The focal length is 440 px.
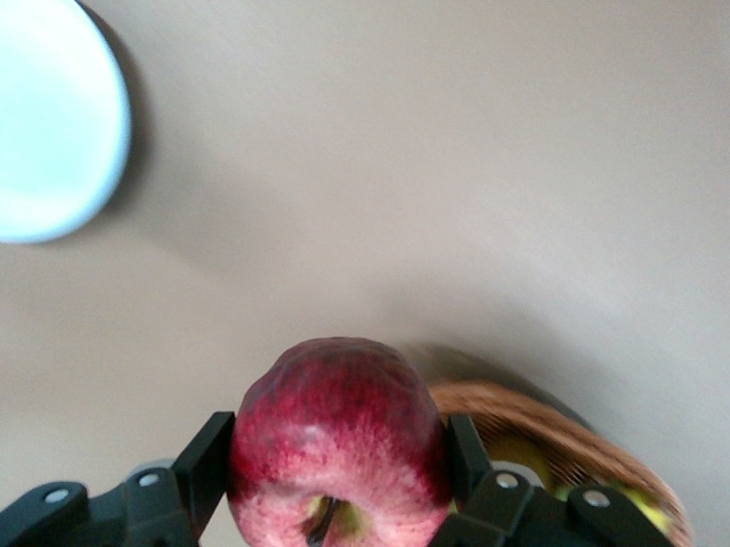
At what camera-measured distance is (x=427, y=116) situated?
1.126 feet

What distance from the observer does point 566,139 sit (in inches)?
13.69

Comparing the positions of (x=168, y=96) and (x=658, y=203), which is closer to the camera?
(x=168, y=96)

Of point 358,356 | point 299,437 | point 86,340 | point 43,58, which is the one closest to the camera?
point 299,437

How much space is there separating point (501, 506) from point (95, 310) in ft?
1.27

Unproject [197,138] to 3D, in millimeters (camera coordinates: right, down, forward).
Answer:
(-134, -110, 346)

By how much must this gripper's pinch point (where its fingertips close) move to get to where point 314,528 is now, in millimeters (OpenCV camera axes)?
(-6, 12, -35)

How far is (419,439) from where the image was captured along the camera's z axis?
0.13m

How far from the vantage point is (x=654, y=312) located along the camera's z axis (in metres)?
0.38

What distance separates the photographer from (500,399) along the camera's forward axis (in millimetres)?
334

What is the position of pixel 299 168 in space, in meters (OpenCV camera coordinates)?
(-0.055, -0.088, 0.352)

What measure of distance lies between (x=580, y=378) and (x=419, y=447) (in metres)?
0.33

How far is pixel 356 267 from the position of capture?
0.37 m

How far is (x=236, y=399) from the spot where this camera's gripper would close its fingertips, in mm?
267

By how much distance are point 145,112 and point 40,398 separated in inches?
10.93

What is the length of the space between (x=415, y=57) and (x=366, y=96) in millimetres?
46

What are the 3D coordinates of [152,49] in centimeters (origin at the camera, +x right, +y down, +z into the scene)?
(-16.3, -17.3, 33.0)

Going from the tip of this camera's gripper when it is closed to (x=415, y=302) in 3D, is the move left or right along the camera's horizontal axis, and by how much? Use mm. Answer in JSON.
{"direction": "right", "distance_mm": 51}

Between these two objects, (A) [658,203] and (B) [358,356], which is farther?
(A) [658,203]

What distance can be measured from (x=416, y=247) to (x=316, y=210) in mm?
88

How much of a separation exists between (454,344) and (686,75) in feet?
0.91

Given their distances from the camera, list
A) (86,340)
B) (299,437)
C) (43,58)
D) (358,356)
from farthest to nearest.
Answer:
(86,340), (43,58), (358,356), (299,437)

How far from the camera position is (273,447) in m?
0.12

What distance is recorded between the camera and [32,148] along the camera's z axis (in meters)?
0.34

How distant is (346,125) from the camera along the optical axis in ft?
1.13

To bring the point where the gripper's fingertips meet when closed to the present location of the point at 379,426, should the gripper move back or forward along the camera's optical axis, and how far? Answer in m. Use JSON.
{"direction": "back", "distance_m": 0.043}
